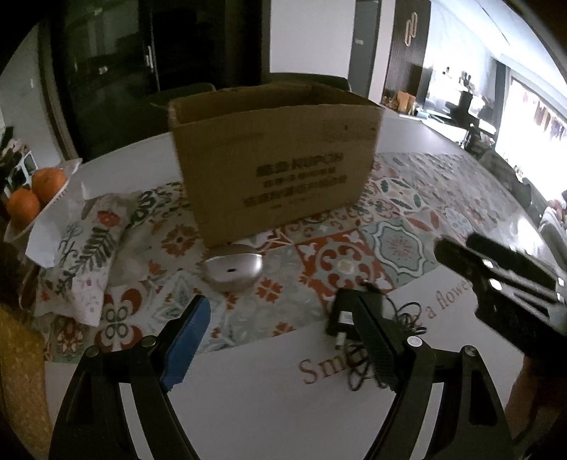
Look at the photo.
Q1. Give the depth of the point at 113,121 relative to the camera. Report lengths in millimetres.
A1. 464 millimetres

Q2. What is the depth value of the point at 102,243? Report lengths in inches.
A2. 8.1 inches

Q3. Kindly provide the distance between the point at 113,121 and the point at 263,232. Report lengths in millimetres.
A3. 667 millimetres

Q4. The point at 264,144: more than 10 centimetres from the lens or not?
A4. yes

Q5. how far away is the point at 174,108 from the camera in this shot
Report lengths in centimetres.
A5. 21.5 centimetres

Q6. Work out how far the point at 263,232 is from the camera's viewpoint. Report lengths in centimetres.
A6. 27.5 centimetres

